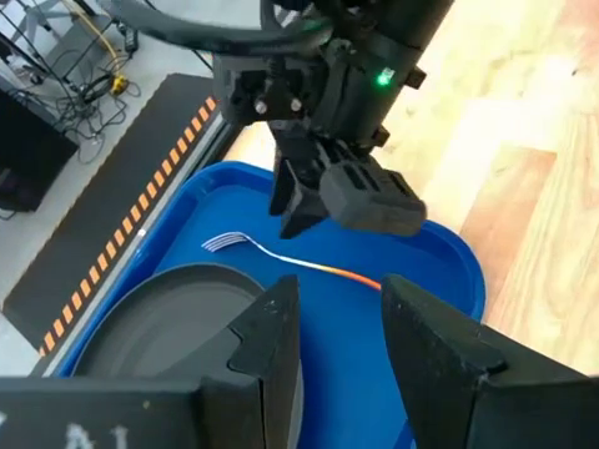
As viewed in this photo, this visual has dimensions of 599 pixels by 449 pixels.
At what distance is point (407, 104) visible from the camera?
448 millimetres

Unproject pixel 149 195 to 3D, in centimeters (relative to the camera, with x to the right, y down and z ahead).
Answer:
(-74.2, -14.4, 200.5)

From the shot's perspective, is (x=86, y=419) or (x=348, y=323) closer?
(x=86, y=419)

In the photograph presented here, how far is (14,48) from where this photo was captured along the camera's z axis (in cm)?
273.5

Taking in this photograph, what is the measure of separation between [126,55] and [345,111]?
10.309 ft

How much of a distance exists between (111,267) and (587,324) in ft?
6.292

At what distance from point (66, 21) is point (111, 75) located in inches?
38.84

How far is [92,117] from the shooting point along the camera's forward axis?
266.6cm

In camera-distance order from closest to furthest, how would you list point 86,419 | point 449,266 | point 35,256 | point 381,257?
1. point 86,419
2. point 449,266
3. point 381,257
4. point 35,256

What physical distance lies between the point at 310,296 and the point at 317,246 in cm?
5.2

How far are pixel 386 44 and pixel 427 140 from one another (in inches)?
8.40

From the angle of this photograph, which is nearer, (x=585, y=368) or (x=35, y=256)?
(x=585, y=368)

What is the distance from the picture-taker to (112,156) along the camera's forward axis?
2304mm

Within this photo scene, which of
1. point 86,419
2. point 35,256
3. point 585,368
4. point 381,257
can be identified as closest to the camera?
point 86,419

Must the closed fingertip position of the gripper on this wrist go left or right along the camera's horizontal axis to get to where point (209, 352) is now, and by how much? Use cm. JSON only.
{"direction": "left", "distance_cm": 2.6}

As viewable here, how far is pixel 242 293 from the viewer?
15.52 inches

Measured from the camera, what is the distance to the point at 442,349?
0.227ft

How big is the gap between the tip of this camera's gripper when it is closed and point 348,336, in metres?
0.256

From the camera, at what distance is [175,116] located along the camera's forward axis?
2.237 m

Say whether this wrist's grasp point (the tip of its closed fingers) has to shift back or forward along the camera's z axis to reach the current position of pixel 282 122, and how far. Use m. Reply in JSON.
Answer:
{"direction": "forward", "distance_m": 0.159}

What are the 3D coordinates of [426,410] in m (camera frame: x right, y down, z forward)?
(0.025, 0.036, 0.077)

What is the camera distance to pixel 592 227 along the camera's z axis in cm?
31.5

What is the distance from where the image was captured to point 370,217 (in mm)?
210

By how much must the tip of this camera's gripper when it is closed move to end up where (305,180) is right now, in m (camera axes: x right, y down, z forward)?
(-0.008, -0.049, 0.158)

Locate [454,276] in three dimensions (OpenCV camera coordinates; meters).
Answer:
(0.130, 0.043, 0.335)

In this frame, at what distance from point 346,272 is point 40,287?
7.017 ft

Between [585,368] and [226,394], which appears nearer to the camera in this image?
[226,394]
